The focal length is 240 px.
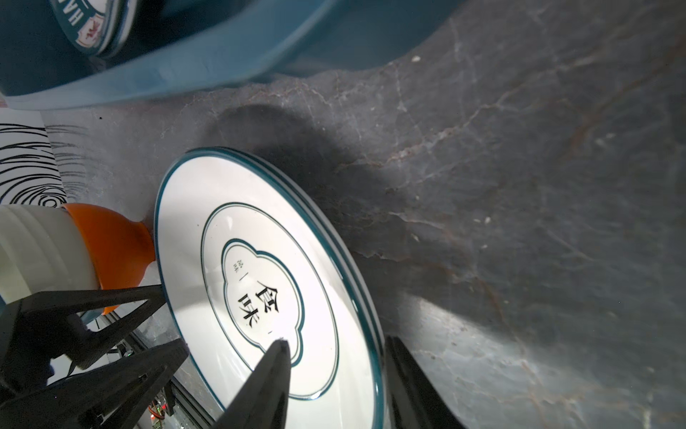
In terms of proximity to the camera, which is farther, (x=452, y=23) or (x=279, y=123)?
(x=279, y=123)

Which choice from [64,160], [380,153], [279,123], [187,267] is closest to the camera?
[380,153]

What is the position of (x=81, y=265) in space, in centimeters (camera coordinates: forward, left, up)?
(20.8, 22.0, -4.3)

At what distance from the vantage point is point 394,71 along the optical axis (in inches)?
3.72

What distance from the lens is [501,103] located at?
79 mm

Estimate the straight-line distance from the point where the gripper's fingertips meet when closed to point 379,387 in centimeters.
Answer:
2.6

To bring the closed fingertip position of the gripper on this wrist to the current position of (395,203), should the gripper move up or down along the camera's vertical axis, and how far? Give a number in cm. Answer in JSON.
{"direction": "up", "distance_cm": 5.4}

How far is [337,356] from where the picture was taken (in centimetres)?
13.0

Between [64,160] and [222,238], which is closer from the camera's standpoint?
[222,238]

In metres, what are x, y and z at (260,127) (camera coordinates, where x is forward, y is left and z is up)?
(0.142, 0.044, 0.047)

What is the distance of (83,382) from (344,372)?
14.2 cm

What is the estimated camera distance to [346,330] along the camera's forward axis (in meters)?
0.121

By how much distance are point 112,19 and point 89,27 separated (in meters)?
0.072

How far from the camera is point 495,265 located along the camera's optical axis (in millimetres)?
91

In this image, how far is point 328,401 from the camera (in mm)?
139

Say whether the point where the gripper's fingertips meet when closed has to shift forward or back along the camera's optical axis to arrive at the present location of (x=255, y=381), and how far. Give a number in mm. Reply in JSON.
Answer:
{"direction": "back", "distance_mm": 24}

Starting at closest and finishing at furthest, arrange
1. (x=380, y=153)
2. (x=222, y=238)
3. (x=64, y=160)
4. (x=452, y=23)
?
(x=452, y=23) < (x=380, y=153) < (x=222, y=238) < (x=64, y=160)

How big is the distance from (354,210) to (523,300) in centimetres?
7.5

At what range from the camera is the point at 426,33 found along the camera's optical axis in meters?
0.086

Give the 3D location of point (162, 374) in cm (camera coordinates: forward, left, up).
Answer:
(16.0, 11.5, -10.1)

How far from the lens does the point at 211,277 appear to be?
189 mm

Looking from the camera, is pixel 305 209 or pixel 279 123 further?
pixel 279 123

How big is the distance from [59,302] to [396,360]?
231mm

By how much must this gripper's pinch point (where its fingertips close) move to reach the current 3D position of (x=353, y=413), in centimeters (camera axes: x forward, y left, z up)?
(3.1, -1.1, -4.7)

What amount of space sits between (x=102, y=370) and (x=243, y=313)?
0.258 feet

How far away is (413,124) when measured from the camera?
96mm

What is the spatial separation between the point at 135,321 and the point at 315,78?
0.233 meters
